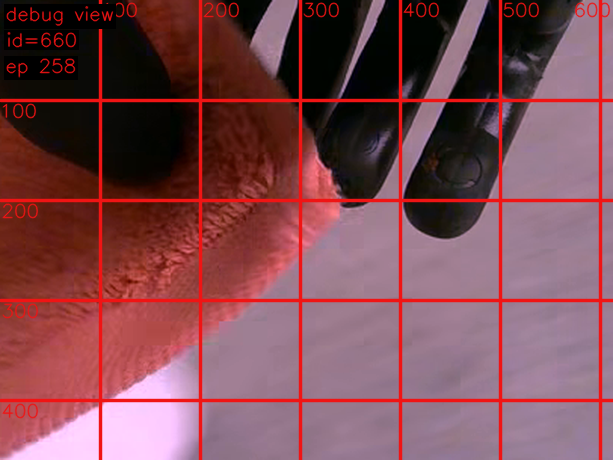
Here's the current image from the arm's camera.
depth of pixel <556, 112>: 53.5 centimetres.
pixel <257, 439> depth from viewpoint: 64.7 centimetres.
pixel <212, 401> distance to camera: 64.3 centimetres.
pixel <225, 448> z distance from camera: 65.5 centimetres.
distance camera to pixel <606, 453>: 60.4 centimetres.
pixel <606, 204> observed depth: 54.9 centimetres.
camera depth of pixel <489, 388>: 60.2 centimetres.
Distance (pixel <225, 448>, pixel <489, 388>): 28.7 centimetres.
